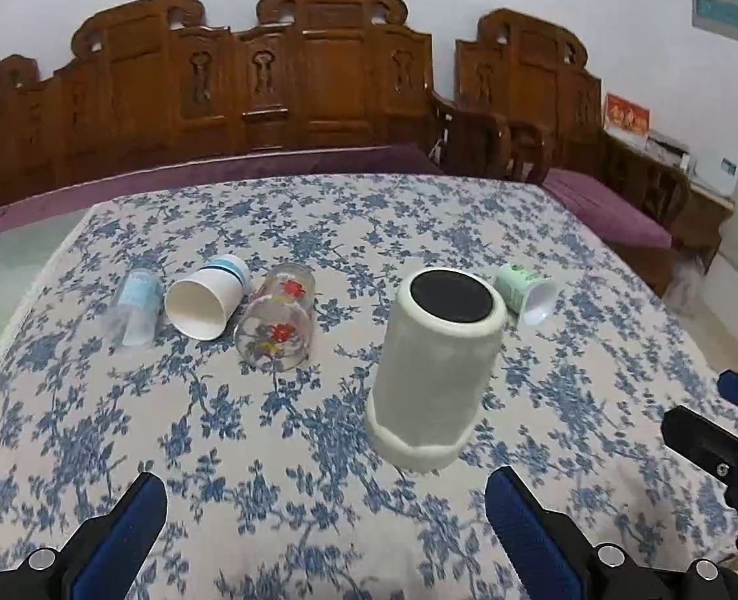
depth from camera for point [65, 315]
Round it.
=> 16 in.
Between point [483, 531] and point [434, 60], how much farther out is the latter? Round it.
=> 42 in.
Which of point [144, 160] and point [540, 438] is the camera farther from?
=> Point [144, 160].
What distance separates point [367, 46] from the camera? Round it.
=> 48 in.
Depth reading at point [660, 420]? Round it.
=> 13 in.
